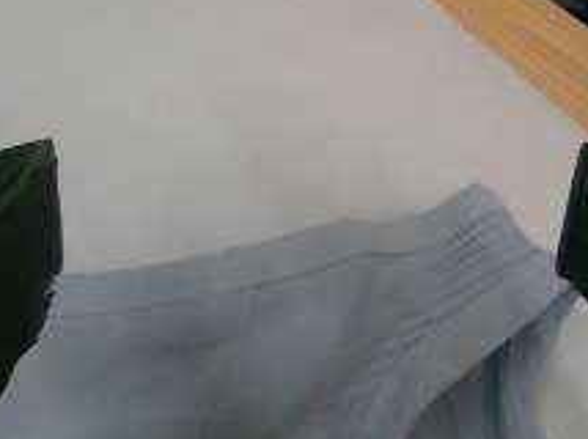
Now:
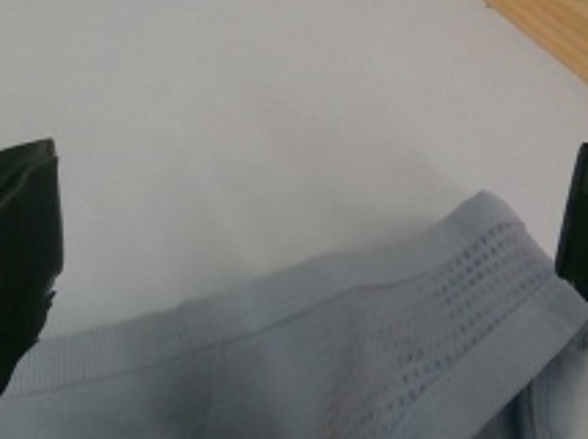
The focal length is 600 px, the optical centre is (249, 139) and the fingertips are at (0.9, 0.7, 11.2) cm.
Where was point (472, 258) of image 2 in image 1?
[462, 239]
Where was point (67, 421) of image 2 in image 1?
[99, 344]
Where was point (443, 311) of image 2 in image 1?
[436, 280]
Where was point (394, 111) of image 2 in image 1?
[382, 115]
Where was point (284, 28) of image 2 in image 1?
[281, 41]
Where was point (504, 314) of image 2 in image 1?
[487, 286]
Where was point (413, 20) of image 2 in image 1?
[398, 38]
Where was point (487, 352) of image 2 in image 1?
[472, 315]
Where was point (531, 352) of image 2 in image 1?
[509, 317]
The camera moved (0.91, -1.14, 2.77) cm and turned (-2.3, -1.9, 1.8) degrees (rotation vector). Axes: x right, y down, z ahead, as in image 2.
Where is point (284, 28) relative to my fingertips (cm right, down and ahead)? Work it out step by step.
Match in image 1: (281, 41)
Lens distortion: small
Without the rotation = (281, 41) rotated by (2.3, 1.9, -1.8) degrees = (298, 15)
Disparity in x = 298 - 284 = 14 px
Pixels from centre = 298 - 249 = 49 px
Depth = (focal length * move right - pixels from centre * move ahead) / disparity = (600 * 0.91 - 49 * 2.77) / 14 = (546 - 135.73) / 14 = 410.27 / 14 = 29.3 cm
Right of the camera = (x - centre x) * depth / focal length = (284 - 249) * 29.3 / 600 = 1.7 cm
Down from the camera = (y - centre y) * depth / focal length = (28 - 139) * 29.3 / 600 = -5.4 cm
Offset = (right, down, depth) - fingertips = (1.7, -5.4, 29.3) - (0.9, 0.7, 11.2) = (0.8, -6.1, 18.1) cm
Between the fingers? no
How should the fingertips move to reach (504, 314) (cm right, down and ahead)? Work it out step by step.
Match in image 1: (487, 286)
Lens distortion: small
Without the rotation = (487, 286) rotated by (2.3, 1.9, -1.8) degrees = (512, 255)
Disparity in y = 255 - 314 = -59 px
Pixels from centre = 255 - 139 = 116 px
Depth = (focal length * move down - pixels from centre * move ahead) / disparity = (600 * (-1.14) - 116 * 2.77) / (-59) = (-684 - 321.32) / (-59) = -1005.32 / (-59) = 17.0 cm
Right of the camera = (x - centre x) * depth / focal length = (504 - 249) * 17.0 / 600 = 7.2 cm
Down from the camera = (y - centre y) * depth / focal length = (314 - 139) * 17.0 / 600 = 5.0 cm
Offset = (right, down, depth) - fingertips = (7.2, 5.0, 17.0) - (0.9, 0.7, 11.2) = (6.3, 4.3, 5.8) cm
Between the fingers? no
